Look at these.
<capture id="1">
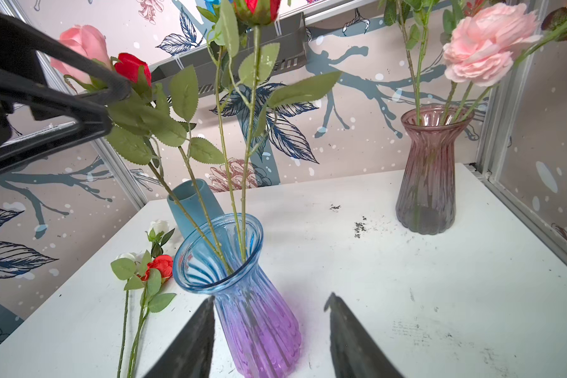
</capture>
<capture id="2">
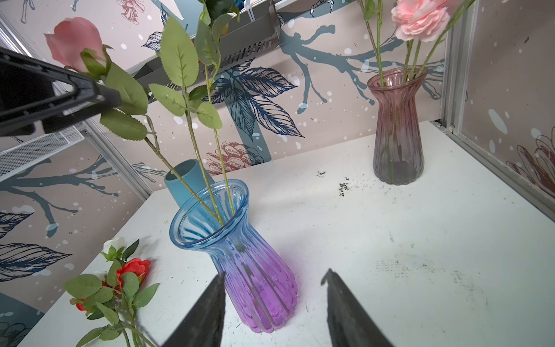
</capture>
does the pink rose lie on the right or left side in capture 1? right
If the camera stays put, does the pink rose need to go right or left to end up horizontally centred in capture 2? right
